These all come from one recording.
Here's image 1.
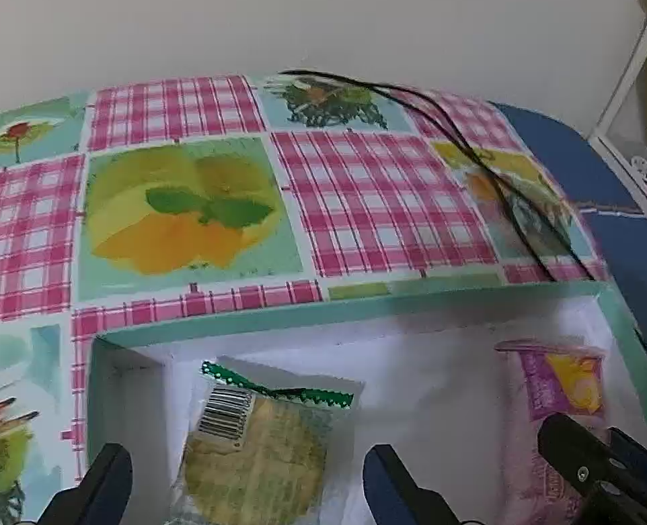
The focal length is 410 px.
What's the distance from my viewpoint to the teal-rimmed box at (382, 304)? 7.0 in
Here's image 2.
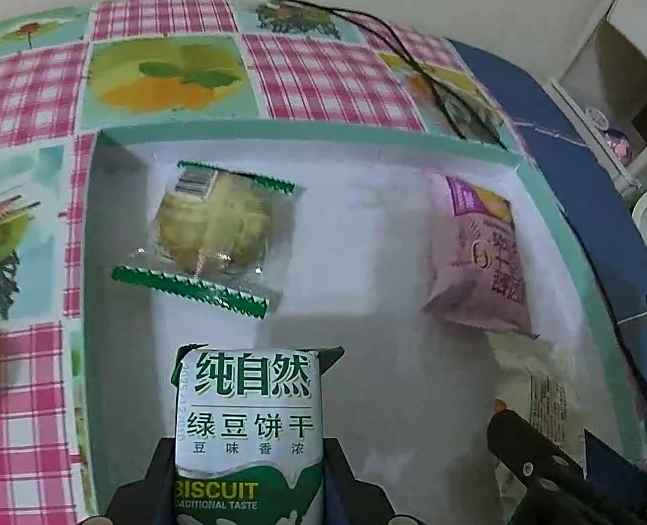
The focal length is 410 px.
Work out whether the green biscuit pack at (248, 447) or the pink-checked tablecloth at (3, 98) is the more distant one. the pink-checked tablecloth
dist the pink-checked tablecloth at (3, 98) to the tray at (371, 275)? 10.6 in
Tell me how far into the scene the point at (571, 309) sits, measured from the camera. 9.9 in
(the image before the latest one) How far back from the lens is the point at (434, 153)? 11.8 in
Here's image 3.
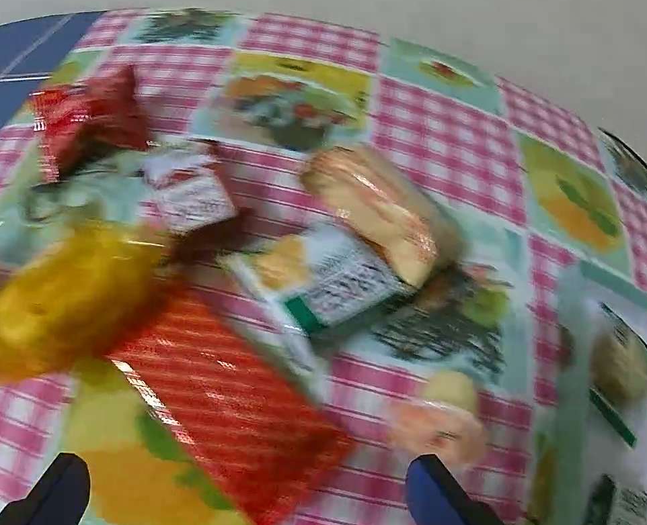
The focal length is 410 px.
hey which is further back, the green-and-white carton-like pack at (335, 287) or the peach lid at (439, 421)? the green-and-white carton-like pack
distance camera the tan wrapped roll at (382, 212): 8.4 in
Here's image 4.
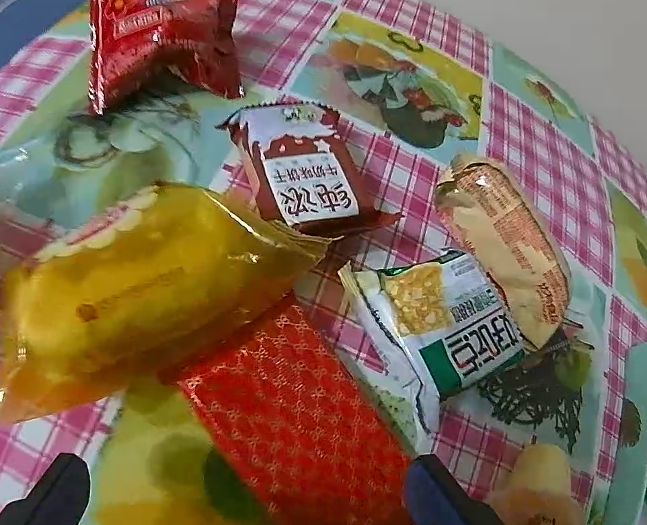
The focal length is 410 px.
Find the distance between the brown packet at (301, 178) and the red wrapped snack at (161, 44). 3.6 in
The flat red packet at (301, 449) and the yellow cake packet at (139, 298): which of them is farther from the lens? the flat red packet
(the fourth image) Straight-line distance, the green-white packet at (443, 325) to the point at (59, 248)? 5.1 in
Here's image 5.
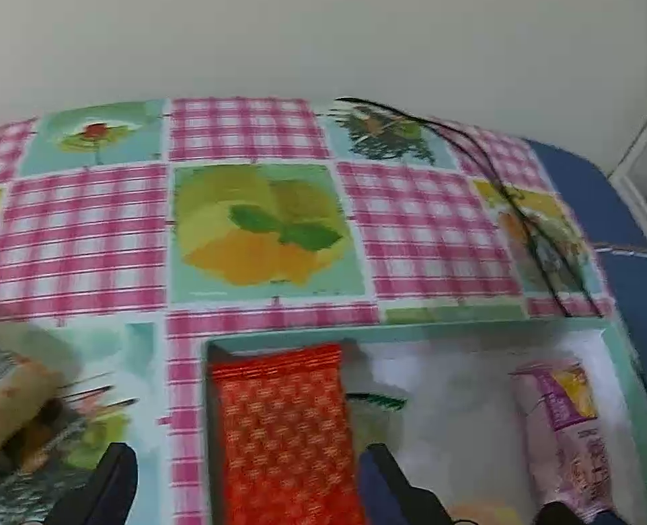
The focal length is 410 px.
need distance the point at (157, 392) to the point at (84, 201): 5.7 in
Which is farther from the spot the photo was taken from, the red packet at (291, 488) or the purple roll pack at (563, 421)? the purple roll pack
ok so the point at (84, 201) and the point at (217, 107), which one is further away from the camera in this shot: the point at (217, 107)
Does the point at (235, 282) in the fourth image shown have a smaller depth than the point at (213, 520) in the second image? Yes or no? no
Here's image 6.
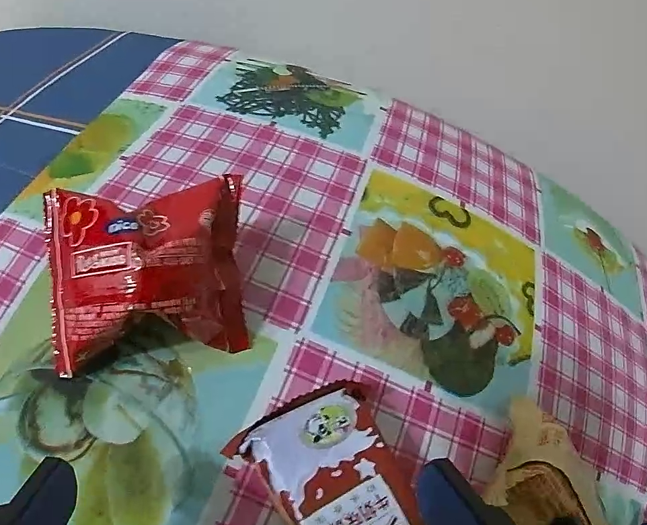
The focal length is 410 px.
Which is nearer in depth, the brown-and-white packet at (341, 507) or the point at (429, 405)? the brown-and-white packet at (341, 507)
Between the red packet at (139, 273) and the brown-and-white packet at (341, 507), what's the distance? 3.8 in
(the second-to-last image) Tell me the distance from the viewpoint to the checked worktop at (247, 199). 10.6 in
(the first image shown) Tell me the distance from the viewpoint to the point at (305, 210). 9.1 in
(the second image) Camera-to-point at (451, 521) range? 6.1 in
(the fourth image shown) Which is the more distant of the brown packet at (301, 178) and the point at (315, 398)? the brown packet at (301, 178)
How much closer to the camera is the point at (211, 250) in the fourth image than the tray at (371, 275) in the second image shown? 3.9 in
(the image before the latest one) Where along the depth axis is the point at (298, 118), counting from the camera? 13.3 in
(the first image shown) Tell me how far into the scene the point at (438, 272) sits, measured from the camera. 9.0 in
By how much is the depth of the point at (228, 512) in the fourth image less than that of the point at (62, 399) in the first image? 0.9 in
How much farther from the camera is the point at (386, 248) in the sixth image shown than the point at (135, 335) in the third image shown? 1.2 in
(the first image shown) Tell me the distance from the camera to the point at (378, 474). 3.8 in
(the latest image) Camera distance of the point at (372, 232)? 8.2 in
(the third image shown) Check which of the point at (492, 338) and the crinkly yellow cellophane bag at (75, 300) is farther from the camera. the point at (492, 338)
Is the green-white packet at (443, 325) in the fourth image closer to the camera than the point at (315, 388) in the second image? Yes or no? no
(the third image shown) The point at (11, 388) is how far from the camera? 6.2 in
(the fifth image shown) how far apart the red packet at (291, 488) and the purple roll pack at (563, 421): 6.0 in
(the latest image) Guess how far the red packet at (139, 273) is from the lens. 4.7 in
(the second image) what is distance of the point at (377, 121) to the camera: 11.4 in
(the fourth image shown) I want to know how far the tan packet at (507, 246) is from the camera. 6.8 in
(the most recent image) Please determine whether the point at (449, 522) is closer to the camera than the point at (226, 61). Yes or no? yes
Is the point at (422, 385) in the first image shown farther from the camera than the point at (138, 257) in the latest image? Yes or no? yes
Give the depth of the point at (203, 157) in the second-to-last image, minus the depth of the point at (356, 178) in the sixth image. 2.3 in
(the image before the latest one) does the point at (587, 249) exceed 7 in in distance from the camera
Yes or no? yes
